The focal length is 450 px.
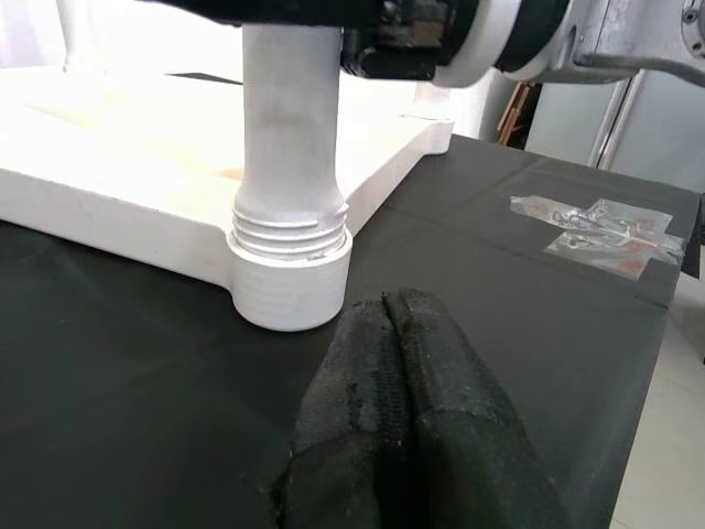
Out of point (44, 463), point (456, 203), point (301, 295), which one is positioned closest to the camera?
point (44, 463)

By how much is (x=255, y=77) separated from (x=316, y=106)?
0.026 metres

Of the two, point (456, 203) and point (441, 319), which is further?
point (456, 203)

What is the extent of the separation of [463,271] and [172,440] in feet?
0.685

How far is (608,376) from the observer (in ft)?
0.748

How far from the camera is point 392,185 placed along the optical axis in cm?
41.8

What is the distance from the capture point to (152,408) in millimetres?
187

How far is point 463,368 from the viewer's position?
67 mm

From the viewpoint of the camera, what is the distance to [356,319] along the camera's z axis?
3.19 inches

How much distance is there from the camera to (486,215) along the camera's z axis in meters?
0.398

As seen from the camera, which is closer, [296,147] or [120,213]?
[296,147]

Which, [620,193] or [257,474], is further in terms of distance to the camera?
[620,193]

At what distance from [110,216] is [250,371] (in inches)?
5.11

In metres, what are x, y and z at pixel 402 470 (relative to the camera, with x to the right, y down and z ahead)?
(0.006, 0.028, 0.060)

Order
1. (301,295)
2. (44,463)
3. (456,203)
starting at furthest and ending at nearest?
(456,203)
(301,295)
(44,463)

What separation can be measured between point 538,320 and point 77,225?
0.284 m

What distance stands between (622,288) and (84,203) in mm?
348

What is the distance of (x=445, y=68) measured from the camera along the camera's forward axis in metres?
0.161

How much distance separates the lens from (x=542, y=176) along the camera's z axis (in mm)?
510

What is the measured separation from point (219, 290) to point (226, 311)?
19 millimetres

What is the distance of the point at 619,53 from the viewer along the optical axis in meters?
0.173

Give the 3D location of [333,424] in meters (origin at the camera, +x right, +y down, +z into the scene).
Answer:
(-0.003, 0.022, 0.061)

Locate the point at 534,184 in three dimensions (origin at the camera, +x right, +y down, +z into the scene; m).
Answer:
(0.195, -0.086, 0.486)
